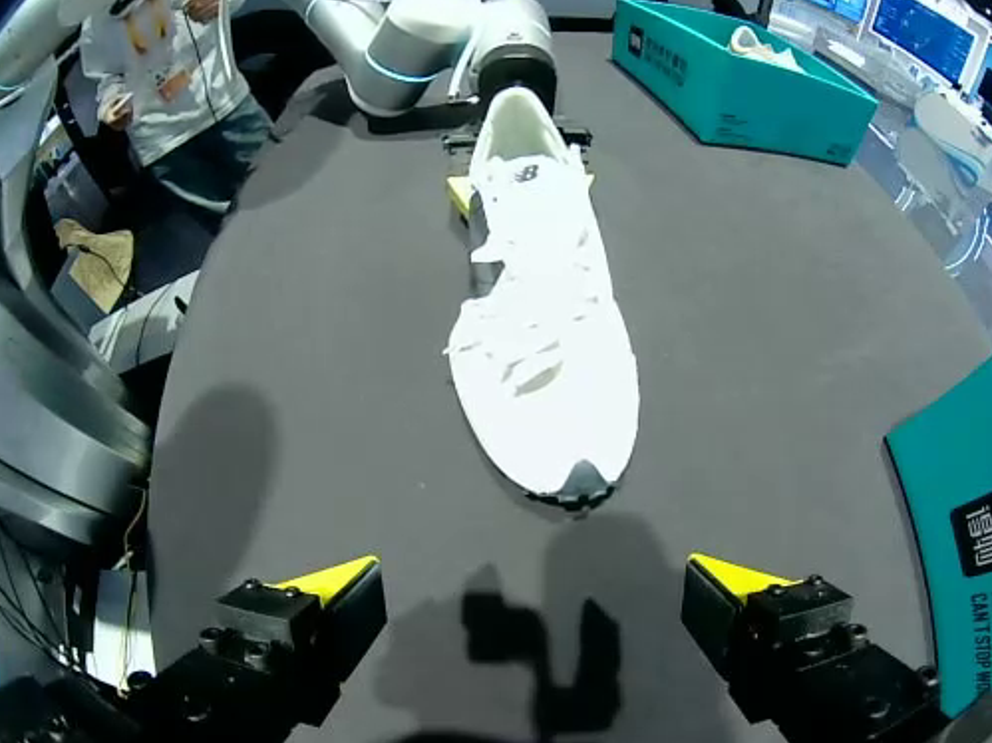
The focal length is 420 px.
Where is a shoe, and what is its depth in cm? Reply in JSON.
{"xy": [539, 354], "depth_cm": 21.3}
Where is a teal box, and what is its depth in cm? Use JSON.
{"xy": [748, 104], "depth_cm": 36.7}
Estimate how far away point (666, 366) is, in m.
0.29
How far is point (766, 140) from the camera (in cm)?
41.6
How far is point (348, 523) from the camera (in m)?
0.24
